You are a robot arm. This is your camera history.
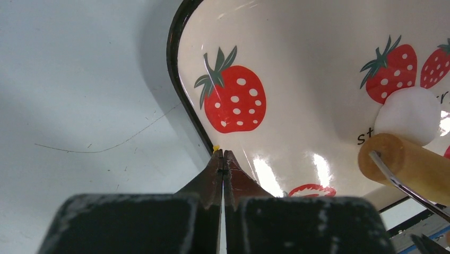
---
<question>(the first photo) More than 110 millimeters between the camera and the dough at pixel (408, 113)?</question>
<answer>Yes.</answer>
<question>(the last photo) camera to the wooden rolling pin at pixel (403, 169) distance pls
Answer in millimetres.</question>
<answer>158 millimeters.</answer>
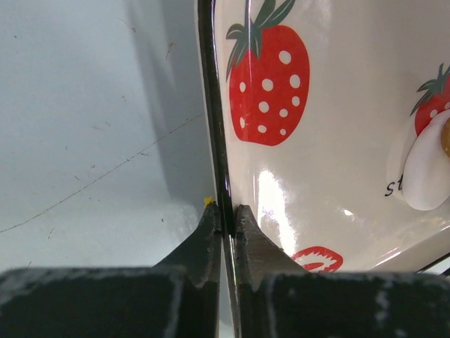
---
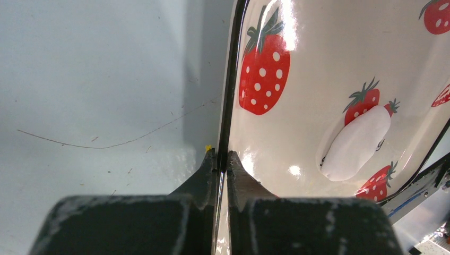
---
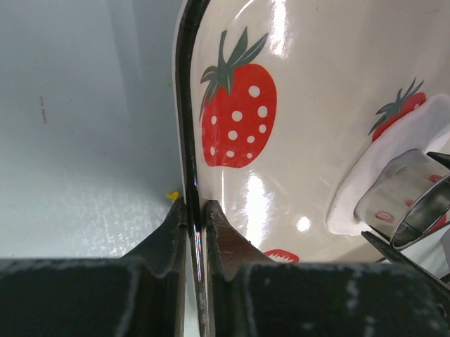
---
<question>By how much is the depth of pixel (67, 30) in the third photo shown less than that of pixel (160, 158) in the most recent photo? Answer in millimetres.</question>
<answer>37 millimeters.</answer>
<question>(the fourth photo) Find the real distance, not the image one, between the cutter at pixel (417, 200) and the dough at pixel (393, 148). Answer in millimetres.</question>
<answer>36 millimeters.</answer>
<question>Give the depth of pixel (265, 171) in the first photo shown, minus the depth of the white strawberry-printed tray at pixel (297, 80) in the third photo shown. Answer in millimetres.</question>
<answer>35 millimeters.</answer>
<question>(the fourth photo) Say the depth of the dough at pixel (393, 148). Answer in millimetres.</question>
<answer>208 millimeters.</answer>
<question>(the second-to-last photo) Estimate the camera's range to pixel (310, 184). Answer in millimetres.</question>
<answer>229 millimeters.</answer>
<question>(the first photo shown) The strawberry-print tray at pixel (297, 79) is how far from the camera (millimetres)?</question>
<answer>158 millimeters.</answer>
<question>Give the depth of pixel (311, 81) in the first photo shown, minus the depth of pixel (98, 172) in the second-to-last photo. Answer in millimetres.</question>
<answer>34 millimeters.</answer>
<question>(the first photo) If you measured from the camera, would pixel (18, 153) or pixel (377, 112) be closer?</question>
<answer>Pixel (18, 153).</answer>
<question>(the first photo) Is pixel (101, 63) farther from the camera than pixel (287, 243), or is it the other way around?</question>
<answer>Pixel (101, 63).</answer>
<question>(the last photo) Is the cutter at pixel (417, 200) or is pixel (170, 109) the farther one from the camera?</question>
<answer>The cutter at pixel (417, 200).</answer>
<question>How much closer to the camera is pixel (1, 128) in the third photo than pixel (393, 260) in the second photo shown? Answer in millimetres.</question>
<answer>146 millimeters.</answer>
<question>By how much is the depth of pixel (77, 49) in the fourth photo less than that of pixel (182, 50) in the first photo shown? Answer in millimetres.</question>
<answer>43 millimeters.</answer>
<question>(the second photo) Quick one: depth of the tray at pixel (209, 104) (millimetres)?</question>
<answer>124 millimeters.</answer>
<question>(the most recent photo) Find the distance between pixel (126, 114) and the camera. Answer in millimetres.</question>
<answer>109 millimeters.</answer>
